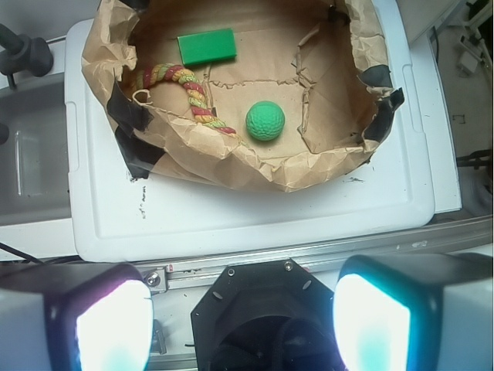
How wide is the green block from the gripper's point of view in cm? -> 3.5 cm
How long is the green block, as best you can tell in cm? -> 6.2 cm
Range to the green block in cm? -> 27.9 cm
